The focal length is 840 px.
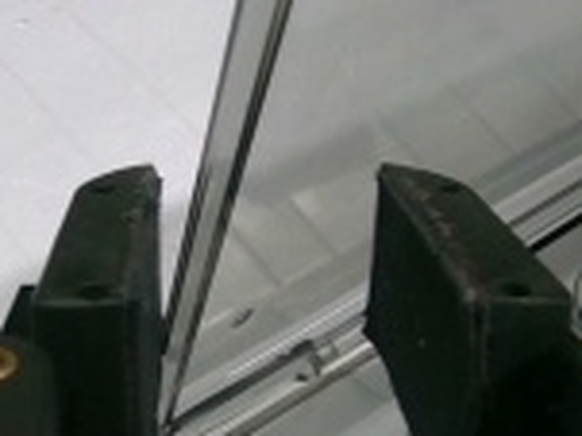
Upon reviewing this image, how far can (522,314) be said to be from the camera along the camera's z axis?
6.9 centimetres

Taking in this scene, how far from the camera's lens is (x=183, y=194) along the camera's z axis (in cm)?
21.4

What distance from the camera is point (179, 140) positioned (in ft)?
0.746

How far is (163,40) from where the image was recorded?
255 millimetres

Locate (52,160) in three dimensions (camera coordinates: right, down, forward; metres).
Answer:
(-0.062, -0.015, 0.214)

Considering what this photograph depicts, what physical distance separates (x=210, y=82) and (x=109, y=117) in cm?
3.3

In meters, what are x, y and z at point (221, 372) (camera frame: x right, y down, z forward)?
(-0.011, 0.024, 0.128)

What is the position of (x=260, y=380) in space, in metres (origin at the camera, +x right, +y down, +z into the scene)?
(-0.005, 0.026, 0.130)

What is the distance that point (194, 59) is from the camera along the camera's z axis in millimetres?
251

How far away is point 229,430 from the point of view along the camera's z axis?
0.123 m

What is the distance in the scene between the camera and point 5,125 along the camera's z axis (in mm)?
219

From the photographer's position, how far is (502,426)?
72mm

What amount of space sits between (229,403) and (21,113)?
0.128m

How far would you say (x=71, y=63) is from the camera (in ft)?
0.788
